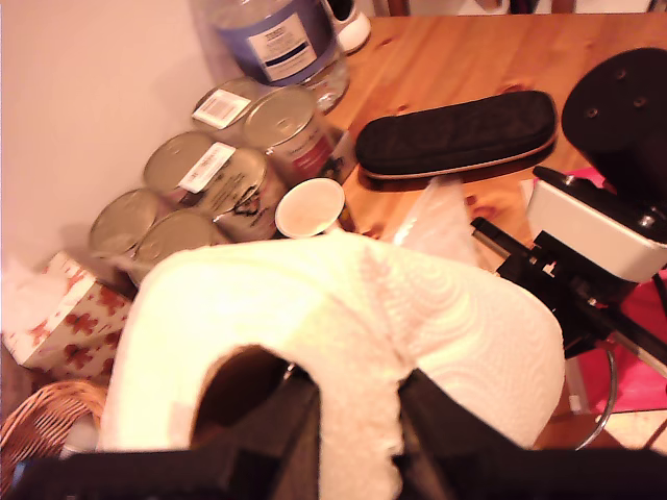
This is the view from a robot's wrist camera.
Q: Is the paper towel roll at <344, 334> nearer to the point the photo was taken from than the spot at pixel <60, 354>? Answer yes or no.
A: Yes.
